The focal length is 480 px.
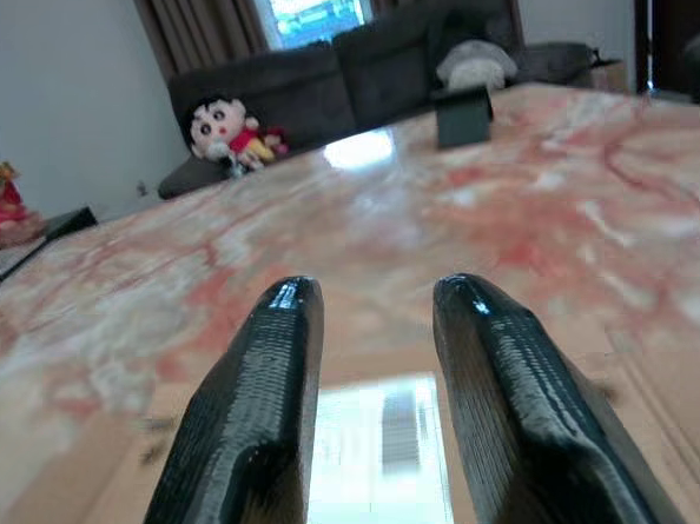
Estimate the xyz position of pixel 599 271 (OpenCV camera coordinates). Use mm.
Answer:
(155, 6, 298)

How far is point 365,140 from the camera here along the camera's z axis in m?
0.780

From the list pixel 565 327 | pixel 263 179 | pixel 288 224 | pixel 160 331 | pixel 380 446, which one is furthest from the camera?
pixel 263 179

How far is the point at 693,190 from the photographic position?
35.0 centimetres

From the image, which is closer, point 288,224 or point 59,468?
point 59,468

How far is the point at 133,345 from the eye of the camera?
39.0cm

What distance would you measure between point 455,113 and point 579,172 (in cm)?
22.3

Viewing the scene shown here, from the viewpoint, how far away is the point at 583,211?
369mm

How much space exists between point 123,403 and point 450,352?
0.297 meters

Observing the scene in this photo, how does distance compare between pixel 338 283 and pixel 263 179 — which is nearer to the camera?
pixel 338 283

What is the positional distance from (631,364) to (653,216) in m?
0.161

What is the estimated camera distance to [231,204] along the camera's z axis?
2.259ft

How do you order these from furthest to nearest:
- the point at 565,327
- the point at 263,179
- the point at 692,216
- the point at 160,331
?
the point at 263,179, the point at 160,331, the point at 692,216, the point at 565,327

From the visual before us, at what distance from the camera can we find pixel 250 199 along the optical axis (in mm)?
684

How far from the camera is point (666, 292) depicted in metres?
0.264

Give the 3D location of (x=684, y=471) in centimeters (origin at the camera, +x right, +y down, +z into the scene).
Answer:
(11.8, 7.4, 17.0)

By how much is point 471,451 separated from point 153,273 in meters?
0.511

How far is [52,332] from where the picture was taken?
1.541 feet

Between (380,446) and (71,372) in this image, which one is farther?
(71,372)

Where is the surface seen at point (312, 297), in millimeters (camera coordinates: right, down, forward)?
(-7, 7, 88)

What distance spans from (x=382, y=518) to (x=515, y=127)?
0.546 metres

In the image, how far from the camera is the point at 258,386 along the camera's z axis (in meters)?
0.061

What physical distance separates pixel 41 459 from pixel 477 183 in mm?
423
